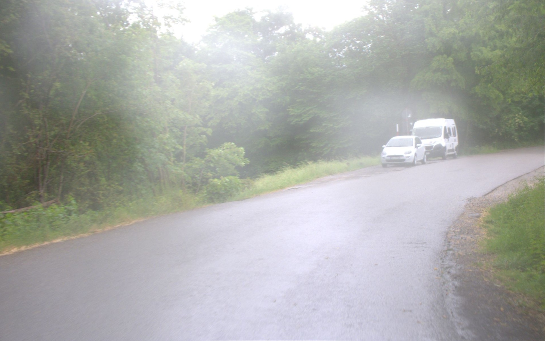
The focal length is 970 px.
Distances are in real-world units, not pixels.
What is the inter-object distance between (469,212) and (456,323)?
12.4 m

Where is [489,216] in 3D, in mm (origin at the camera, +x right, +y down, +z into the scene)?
(4618, 1030, 20533)

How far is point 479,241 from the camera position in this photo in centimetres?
1583

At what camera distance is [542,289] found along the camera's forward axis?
36.9 feet

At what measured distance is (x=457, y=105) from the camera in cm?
7252

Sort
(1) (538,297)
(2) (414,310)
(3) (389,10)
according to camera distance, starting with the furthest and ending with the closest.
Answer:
(3) (389,10) → (1) (538,297) → (2) (414,310)

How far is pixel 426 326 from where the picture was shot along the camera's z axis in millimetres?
8650

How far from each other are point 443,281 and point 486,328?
276 cm

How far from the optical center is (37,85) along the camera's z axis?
81.8ft

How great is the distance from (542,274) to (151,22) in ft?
72.6

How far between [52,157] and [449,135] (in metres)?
34.5

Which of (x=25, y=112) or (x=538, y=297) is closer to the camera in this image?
(x=538, y=297)

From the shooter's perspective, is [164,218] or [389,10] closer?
[164,218]

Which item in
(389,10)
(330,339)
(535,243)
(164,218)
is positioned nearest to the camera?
(330,339)

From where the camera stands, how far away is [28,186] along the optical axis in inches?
979

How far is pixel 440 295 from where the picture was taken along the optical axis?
1043 cm

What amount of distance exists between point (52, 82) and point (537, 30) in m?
12.7

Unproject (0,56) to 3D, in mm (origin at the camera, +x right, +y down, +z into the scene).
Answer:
(-6399, -2596, 23049)

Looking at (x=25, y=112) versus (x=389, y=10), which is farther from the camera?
(x=389, y=10)

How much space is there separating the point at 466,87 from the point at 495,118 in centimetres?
374

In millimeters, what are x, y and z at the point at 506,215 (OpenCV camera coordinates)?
(4787, 978, 19712)

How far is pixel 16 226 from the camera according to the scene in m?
17.6

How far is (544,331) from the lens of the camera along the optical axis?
8.85 meters
